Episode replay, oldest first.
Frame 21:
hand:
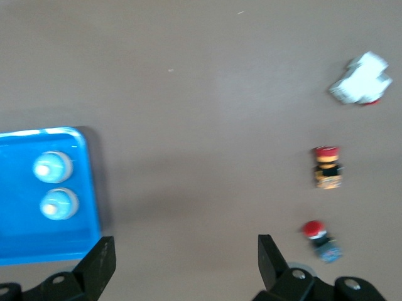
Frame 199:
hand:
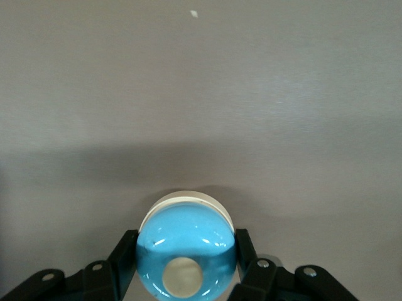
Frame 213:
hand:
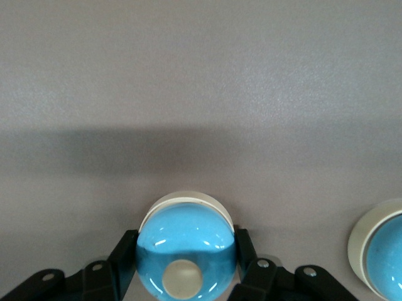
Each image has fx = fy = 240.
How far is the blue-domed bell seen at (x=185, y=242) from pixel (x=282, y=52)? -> The Euclidean distance from the blue-domed bell seen at (x=185, y=242) to pixel (x=282, y=52) measures 12.0 centimeters.
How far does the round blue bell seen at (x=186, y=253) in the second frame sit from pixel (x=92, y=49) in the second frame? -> The Euclidean distance from pixel (x=92, y=49) in the second frame to the round blue bell seen at (x=186, y=253) in the second frame measures 15.1 centimeters.
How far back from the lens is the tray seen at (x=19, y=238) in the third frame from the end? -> The distance between the lens and the tray seen at (x=19, y=238) in the third frame from the end is 51.0 centimeters.
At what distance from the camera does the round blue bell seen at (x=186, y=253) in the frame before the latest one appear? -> Measured from the camera, the round blue bell seen at (x=186, y=253) in the frame before the latest one is 12.0 centimeters away.
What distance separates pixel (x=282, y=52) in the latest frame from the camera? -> The distance from the camera to pixel (x=282, y=52) in the latest frame comes out to 14.3 centimeters.
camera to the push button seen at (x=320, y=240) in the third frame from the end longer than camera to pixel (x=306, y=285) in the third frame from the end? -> yep
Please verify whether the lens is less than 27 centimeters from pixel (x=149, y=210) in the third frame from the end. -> nope
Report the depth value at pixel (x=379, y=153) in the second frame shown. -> The distance between the lens and pixel (x=379, y=153) in the second frame shown is 17.3 centimeters.
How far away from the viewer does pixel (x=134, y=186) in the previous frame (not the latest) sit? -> The depth of pixel (x=134, y=186) in the previous frame (not the latest) is 17.8 centimeters.
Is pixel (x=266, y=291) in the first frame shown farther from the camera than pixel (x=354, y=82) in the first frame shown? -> nope
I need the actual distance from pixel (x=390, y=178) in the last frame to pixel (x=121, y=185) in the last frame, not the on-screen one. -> The distance of pixel (x=390, y=178) in the last frame from pixel (x=121, y=185) in the last frame is about 16.9 centimeters.
